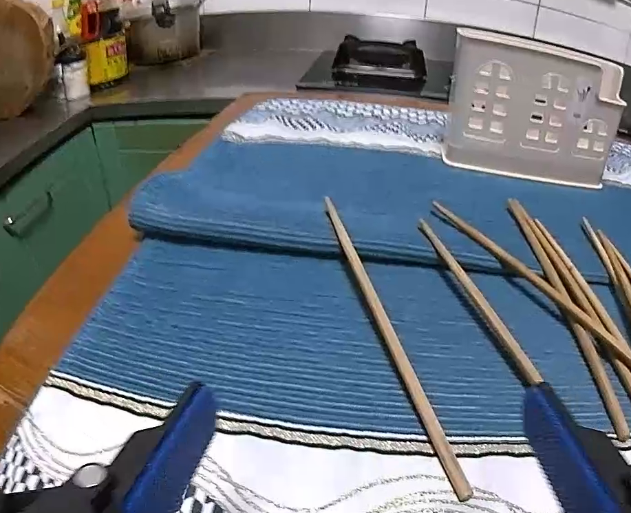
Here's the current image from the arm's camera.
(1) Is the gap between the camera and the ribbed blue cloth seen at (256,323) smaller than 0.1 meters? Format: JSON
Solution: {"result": false}
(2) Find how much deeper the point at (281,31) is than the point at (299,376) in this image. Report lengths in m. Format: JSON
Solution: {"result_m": 0.871}
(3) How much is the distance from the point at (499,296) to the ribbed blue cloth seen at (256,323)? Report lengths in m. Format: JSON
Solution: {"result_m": 0.164}
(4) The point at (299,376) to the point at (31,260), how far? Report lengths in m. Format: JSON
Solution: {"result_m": 0.679}
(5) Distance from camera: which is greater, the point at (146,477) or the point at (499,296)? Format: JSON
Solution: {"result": "point at (499,296)"}
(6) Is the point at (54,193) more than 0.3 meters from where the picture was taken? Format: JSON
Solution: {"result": true}
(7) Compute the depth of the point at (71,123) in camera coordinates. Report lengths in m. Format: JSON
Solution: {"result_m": 0.721}
